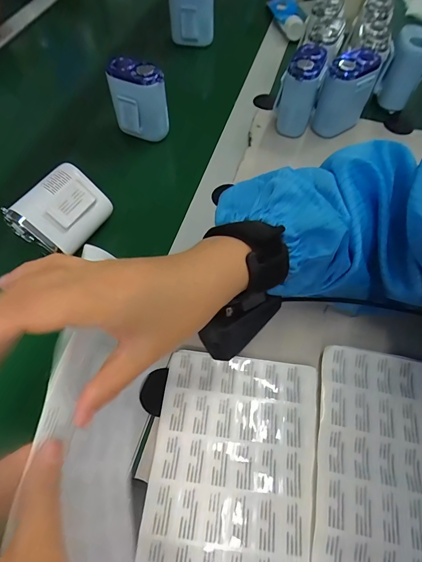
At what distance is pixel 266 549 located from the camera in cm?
22.8

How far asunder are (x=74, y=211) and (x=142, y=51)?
0.876 m

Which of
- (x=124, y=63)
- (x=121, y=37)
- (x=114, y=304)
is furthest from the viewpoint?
(x=121, y=37)

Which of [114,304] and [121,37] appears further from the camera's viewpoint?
[121,37]

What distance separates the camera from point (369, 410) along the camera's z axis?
0.880 ft

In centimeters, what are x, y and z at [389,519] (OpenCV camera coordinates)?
(12.0, 16.1, 23.2)

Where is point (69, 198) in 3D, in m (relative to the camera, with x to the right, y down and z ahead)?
(-0.136, -0.080, 0.332)

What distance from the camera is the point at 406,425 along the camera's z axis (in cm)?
26.4

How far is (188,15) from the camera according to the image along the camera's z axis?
54.7 cm

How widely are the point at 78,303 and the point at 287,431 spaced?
19.6cm

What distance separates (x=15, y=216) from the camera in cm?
31.2

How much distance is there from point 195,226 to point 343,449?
1.185ft

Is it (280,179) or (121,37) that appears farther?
(121,37)

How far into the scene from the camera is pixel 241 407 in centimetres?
27.3

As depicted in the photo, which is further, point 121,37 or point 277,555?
point 121,37

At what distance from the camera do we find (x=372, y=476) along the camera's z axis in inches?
9.69

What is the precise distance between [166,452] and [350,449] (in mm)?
137

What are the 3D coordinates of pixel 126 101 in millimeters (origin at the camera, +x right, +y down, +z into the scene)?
(-100, -213, 409)

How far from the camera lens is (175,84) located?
1.008 metres

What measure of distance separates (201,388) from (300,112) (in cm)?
35.7

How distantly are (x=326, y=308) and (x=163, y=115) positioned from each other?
308 mm

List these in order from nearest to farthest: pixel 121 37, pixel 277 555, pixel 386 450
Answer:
pixel 277 555 < pixel 386 450 < pixel 121 37

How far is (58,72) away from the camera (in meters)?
0.971
